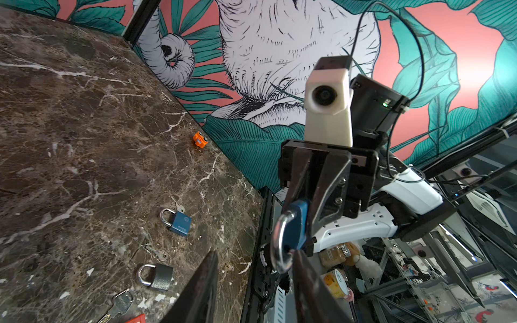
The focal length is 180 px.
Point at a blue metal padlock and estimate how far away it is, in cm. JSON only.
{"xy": [180, 225], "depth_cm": 35.0}
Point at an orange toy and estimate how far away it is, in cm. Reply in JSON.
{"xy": [200, 140], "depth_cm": 54.9}
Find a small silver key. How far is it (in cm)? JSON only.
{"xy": [122, 301], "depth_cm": 23.7}
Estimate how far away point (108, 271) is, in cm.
24.4
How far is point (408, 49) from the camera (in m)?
0.529
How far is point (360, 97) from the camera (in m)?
0.230
